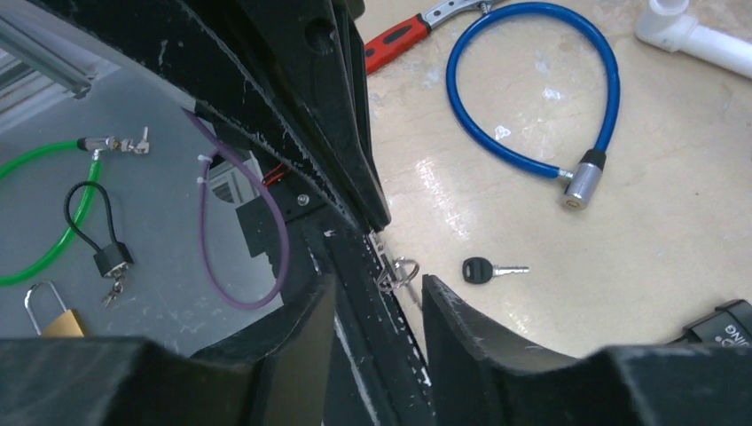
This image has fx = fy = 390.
Q1. How much reach is still needed along the approach axis to get level with the small key at (479,271)? (in cm)
A1. 13.9 cm

Q2. How much reach is still needed along the approach axis to get level with the red-handled wrench at (398,39)? (in cm)
A2. 39.2 cm

Q3. sideways move needed to align with the red-handled wrench at (398,39)? (in cm)
A3. 2.1 cm to the right

